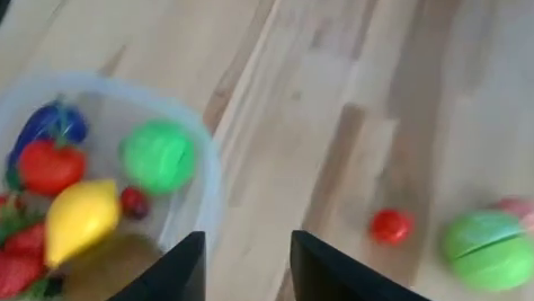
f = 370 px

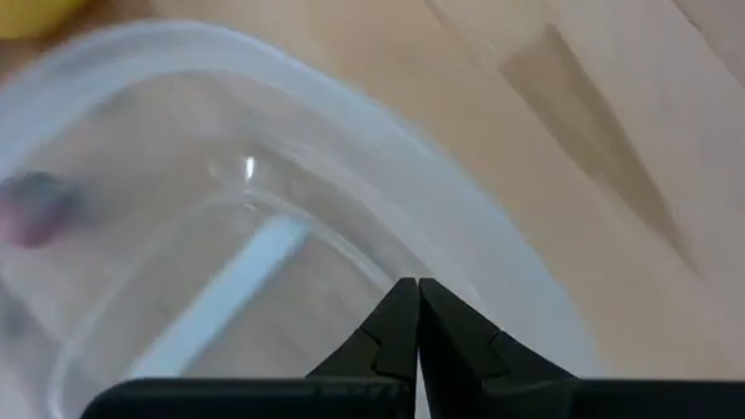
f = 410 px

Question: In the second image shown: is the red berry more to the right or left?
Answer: Left.

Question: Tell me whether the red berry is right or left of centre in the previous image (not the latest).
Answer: Right.

